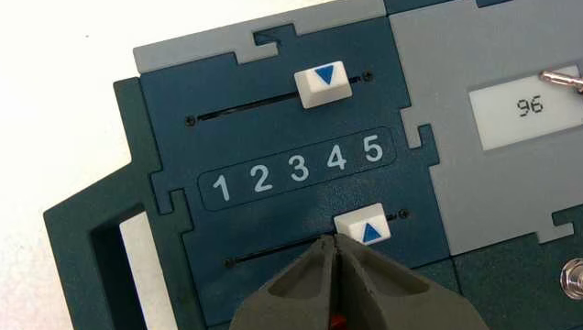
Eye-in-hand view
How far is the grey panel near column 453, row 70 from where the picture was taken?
0.159 m

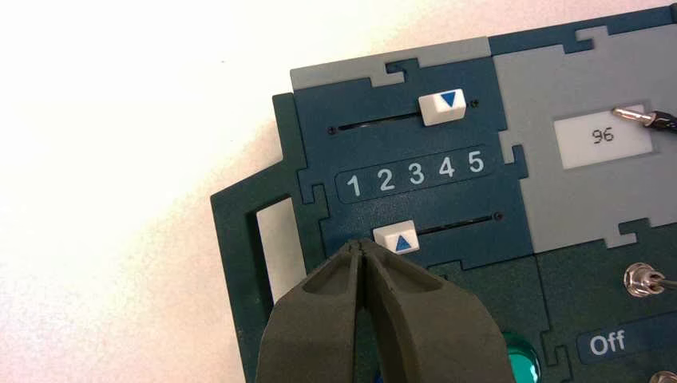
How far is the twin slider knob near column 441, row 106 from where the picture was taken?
0.151 m

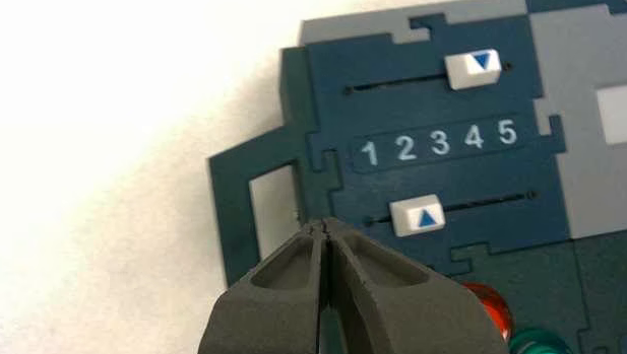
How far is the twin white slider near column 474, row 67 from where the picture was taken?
0.174 m

